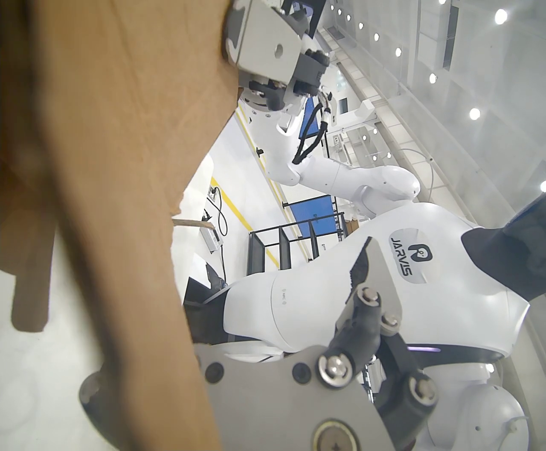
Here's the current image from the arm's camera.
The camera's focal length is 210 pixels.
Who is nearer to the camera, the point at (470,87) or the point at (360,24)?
the point at (470,87)
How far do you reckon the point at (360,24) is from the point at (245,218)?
6.47 m
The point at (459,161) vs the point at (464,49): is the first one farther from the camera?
yes
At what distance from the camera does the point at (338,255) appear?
0.45 m
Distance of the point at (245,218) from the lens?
2.41 m
